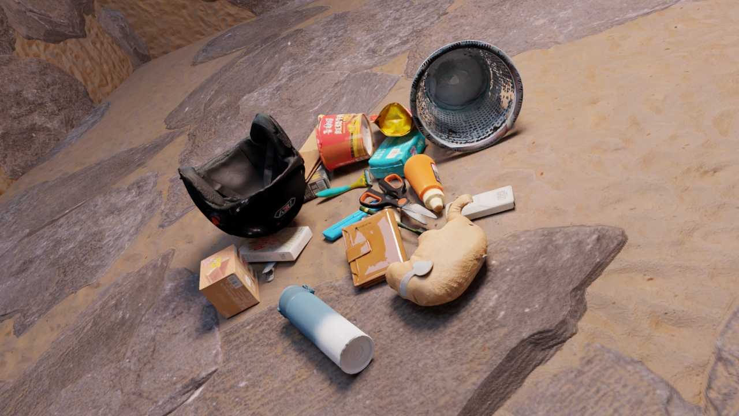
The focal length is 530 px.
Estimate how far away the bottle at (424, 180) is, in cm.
104.5
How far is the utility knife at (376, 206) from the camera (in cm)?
110.1
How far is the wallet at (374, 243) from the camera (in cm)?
96.3
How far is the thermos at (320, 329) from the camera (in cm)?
87.2
